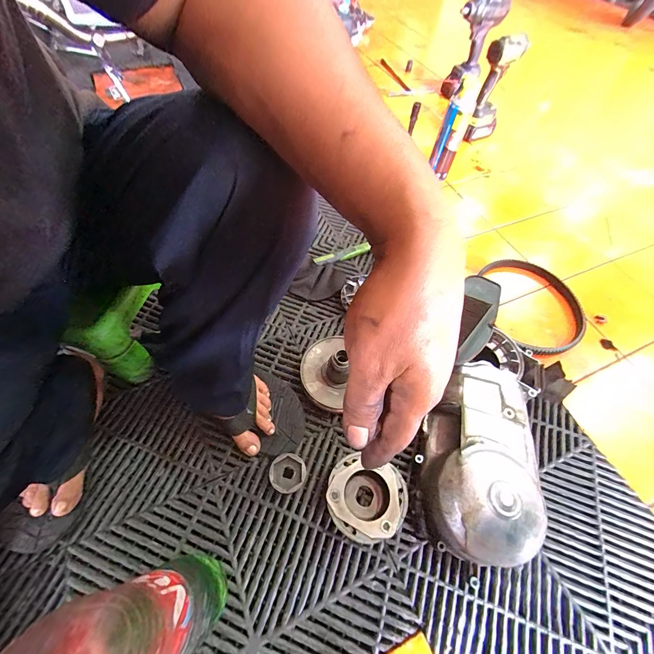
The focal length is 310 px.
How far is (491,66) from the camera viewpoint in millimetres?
915

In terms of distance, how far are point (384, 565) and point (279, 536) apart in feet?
0.500

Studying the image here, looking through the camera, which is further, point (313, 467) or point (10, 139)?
point (313, 467)

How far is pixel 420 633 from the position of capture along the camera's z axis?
1.288 ft

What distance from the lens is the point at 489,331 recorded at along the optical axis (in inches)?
20.73

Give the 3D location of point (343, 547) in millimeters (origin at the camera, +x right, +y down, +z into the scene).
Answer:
(24, 318, 444)

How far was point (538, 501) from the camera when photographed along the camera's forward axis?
40.1 cm

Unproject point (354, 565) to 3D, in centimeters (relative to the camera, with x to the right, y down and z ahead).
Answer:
(3.8, 33.3, 42.9)

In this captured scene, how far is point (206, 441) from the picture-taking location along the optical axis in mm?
504

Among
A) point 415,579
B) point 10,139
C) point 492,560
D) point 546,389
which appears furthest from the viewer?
point 546,389

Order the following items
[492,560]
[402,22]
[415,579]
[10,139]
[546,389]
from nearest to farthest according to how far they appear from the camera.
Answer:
1. [10,139]
2. [492,560]
3. [415,579]
4. [546,389]
5. [402,22]

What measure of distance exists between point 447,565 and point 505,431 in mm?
202

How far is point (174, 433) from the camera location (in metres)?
0.508

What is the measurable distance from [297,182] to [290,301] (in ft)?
1.441

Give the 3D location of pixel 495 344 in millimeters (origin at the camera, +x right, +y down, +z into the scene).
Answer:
(312, 33, 571)

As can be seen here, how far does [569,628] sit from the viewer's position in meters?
0.404

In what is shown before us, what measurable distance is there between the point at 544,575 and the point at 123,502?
61.5 cm

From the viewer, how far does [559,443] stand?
53.2 centimetres

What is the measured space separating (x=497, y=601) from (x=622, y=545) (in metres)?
0.215

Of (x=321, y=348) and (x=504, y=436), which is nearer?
(x=504, y=436)

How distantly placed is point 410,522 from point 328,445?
163 mm

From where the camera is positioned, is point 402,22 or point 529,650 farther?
point 402,22

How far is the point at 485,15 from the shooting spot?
1087mm
